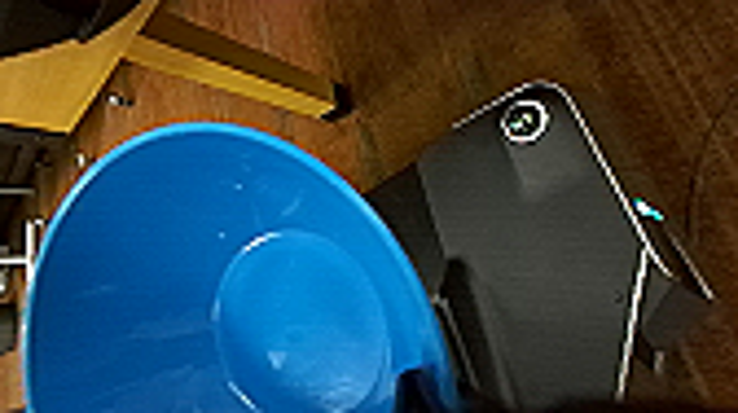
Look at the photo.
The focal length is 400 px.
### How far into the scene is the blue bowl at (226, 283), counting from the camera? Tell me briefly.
The blue bowl at (226, 283) has a depth from the camera of 19.7 cm.

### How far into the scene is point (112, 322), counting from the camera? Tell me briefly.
Point (112, 322) has a depth from the camera of 17.0 cm.

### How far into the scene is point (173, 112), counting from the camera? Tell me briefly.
Point (173, 112) has a depth from the camera of 189.4 cm.

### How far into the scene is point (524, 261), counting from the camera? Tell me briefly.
Point (524, 261) has a depth from the camera of 48.5 cm.

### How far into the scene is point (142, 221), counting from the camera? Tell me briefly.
Point (142, 221) has a depth from the camera of 17.0 cm.

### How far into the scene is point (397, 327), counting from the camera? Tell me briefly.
Point (397, 327) has a depth from the camera of 14.6 cm.

